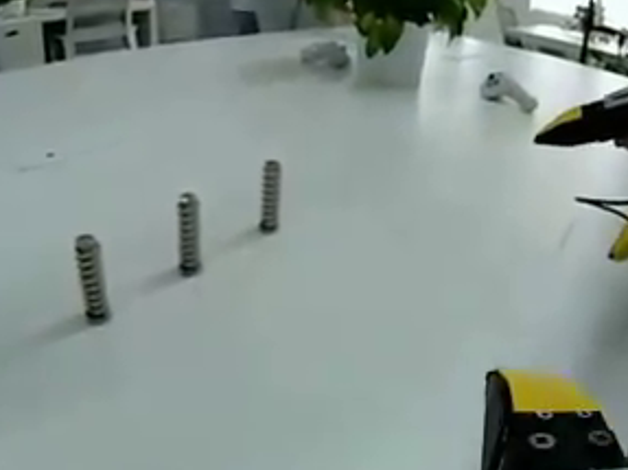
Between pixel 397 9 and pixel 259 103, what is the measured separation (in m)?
0.323

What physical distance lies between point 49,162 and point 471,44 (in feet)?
5.278

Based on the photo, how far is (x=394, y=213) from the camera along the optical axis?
0.420m

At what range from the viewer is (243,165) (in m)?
0.486

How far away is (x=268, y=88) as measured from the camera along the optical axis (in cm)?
78.0

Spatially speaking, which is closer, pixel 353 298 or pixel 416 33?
pixel 353 298

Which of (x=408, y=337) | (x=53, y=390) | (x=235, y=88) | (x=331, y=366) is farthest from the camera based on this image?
(x=235, y=88)

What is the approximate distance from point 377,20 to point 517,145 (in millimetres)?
350

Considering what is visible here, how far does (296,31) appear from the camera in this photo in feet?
5.096

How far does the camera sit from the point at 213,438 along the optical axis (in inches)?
8.13

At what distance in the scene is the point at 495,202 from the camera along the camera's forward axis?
1.483 feet

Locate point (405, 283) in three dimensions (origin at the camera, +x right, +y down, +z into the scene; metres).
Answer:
(0.066, 0.036, 0.329)

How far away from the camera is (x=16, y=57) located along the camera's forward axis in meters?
2.231

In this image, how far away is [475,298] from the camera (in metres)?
0.317

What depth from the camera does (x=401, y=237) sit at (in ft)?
1.261

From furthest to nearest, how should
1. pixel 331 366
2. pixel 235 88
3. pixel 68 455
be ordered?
pixel 235 88, pixel 331 366, pixel 68 455

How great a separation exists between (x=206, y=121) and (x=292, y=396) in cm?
46.0

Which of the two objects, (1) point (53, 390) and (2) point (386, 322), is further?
(2) point (386, 322)

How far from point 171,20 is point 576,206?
265.8cm

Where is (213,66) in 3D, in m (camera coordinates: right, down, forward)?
(-0.214, -0.362, 0.934)

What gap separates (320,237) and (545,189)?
11.59 inches

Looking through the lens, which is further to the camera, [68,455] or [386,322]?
[386,322]

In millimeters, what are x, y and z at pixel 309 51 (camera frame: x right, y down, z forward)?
(-4, -423, 1011)
